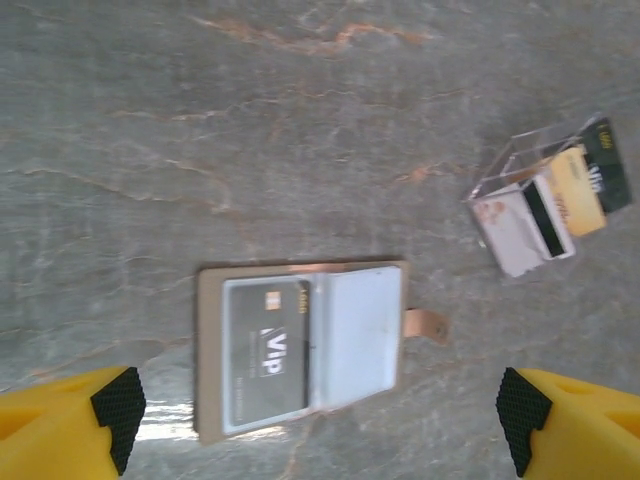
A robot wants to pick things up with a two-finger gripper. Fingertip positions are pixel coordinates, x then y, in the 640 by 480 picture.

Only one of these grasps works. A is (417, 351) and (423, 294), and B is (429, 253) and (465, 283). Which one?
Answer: A

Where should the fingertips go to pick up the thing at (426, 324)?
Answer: [[420, 345], [425, 299]]

